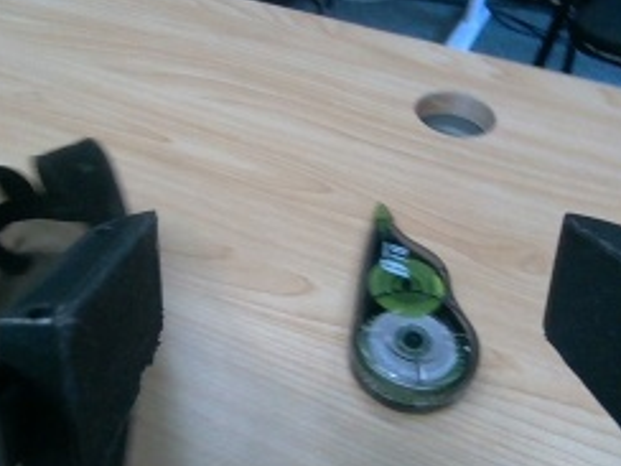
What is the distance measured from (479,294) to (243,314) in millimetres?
104

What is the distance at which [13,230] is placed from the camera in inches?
9.30

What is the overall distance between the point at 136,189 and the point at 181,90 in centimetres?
9.6

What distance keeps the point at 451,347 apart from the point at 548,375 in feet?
0.14

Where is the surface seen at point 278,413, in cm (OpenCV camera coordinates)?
(-1.2, 6.6, 20.2)

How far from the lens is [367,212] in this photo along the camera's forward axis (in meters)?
0.28

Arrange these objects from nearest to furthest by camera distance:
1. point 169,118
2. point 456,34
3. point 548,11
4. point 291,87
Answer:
1. point 169,118
2. point 291,87
3. point 456,34
4. point 548,11

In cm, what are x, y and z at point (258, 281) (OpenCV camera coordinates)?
(-2.3, 2.1, 24.5)

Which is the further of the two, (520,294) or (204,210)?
(204,210)

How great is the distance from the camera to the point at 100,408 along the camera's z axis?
0.07 m

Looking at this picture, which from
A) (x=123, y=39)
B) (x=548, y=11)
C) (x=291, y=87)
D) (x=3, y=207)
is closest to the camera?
(x=3, y=207)

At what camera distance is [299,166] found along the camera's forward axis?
302mm

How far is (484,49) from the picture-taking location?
1.61 m

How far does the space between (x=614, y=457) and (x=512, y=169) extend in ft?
0.52

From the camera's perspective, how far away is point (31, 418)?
0.217 ft

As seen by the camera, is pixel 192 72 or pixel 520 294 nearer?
pixel 520 294

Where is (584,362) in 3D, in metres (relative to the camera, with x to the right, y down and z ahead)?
(0.045, 0.021, 0.091)

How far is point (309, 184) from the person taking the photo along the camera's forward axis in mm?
291

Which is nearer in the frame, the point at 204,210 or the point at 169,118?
the point at 204,210

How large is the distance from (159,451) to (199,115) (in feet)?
0.67

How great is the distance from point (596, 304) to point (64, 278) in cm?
7.9

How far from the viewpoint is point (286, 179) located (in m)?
0.29

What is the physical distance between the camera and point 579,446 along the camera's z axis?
7.84 inches
